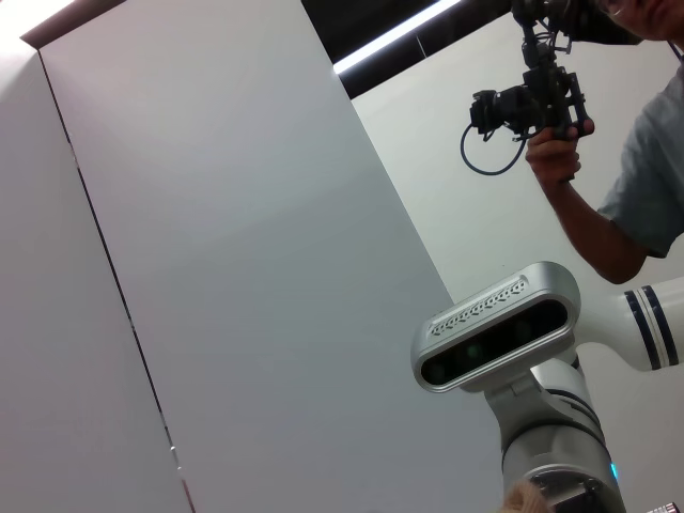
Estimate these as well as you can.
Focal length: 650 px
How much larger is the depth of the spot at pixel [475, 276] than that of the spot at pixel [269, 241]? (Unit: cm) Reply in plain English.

Roughly 160.4 cm.

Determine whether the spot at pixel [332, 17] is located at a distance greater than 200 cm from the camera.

Yes.

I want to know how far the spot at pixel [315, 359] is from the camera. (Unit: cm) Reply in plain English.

I'd estimate 85.3 cm.

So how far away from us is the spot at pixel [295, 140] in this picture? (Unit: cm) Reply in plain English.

92.6 cm from the camera.

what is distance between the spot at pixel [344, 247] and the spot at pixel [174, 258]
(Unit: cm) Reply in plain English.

Looks like 25.2 cm.

